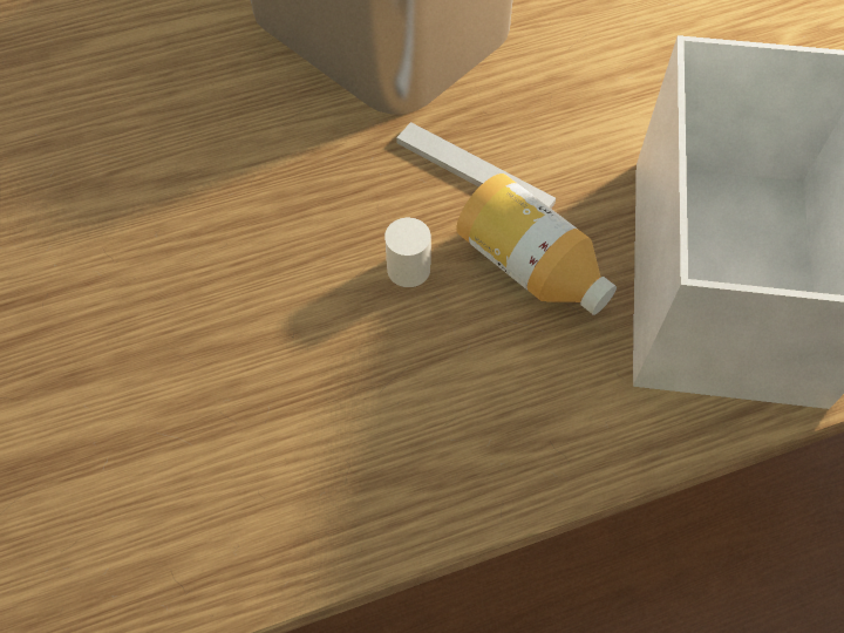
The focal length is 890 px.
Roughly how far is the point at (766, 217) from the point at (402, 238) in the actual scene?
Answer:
34 centimeters
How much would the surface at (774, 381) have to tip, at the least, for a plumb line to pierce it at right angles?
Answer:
90 deg
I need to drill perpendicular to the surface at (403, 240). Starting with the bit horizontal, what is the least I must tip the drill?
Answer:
90 deg
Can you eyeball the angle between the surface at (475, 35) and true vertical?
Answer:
0 deg
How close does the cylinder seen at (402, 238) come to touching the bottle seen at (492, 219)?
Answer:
3 centimeters
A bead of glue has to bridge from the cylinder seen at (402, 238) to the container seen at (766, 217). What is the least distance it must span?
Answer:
18 centimeters
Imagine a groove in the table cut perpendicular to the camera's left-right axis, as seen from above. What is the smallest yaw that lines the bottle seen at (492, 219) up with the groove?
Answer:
44 deg
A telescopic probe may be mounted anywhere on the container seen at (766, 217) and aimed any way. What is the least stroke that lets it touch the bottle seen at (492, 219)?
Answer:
2 centimeters
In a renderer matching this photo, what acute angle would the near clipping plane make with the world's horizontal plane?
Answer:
30 deg
